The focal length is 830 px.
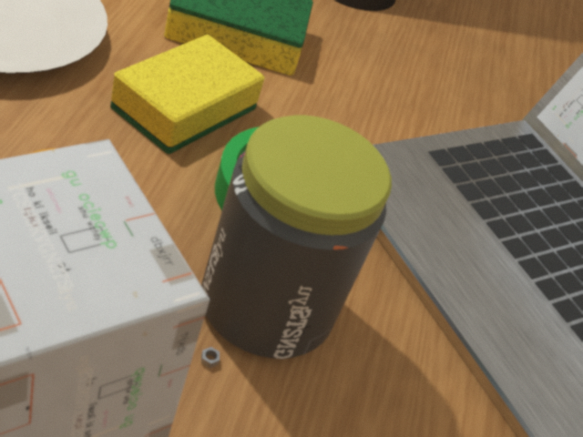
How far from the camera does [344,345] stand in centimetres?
49.9

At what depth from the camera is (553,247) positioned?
1.944ft

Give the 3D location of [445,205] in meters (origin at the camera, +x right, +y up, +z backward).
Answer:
(0.111, 0.009, -0.596)

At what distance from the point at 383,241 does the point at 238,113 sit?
0.15m

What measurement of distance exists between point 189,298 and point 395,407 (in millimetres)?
281

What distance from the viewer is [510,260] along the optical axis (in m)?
0.57

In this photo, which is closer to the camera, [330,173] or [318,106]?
[330,173]

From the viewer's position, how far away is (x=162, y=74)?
0.58 metres

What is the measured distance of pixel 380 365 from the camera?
19.48 inches

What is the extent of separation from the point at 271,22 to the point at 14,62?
0.20m

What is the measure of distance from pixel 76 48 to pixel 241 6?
140mm

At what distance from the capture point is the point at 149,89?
0.57m

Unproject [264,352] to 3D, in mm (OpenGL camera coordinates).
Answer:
(-15, -76, -467)

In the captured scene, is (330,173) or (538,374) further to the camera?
(538,374)

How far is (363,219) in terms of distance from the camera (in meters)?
0.41

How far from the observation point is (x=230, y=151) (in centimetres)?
55.7

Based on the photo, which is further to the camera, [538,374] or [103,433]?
[538,374]
